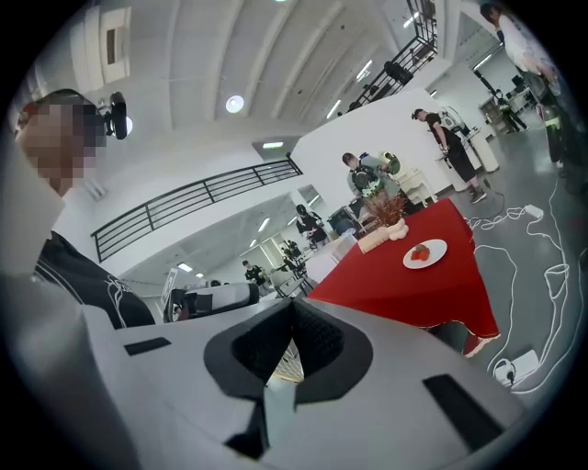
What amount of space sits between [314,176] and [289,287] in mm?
3435

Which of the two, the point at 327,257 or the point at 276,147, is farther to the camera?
the point at 276,147

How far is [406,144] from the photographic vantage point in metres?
2.133

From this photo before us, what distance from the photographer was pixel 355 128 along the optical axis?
2745 millimetres

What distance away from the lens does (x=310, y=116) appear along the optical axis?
5.315 metres

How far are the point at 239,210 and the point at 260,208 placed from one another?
2.423ft

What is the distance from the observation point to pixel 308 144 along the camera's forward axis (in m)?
3.902

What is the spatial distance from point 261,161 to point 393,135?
149.93 inches

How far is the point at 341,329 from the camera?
62 millimetres

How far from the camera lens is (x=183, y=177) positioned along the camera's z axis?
2913 mm

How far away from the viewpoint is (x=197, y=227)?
2750 mm

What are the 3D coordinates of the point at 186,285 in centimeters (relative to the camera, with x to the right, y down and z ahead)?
(-16.9, 8.3, 18.0)

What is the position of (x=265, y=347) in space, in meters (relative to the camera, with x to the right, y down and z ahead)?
(-0.018, 0.071, 0.071)

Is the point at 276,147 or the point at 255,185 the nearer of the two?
the point at 255,185

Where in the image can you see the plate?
[435,251]

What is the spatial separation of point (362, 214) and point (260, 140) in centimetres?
432.1

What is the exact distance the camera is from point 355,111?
253.4cm

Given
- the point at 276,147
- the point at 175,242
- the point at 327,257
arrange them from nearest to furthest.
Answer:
the point at 327,257 < the point at 175,242 < the point at 276,147
